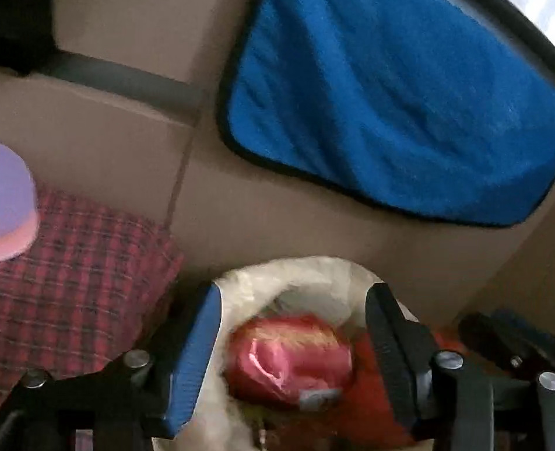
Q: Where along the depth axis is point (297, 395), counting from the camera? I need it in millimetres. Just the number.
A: 238
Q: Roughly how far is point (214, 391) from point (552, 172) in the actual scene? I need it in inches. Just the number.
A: 14.8
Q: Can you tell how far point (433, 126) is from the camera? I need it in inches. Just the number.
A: 9.7
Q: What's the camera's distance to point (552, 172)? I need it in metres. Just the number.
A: 0.296
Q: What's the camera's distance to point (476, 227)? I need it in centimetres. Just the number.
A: 34.7
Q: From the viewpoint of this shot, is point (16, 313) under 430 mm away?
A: yes
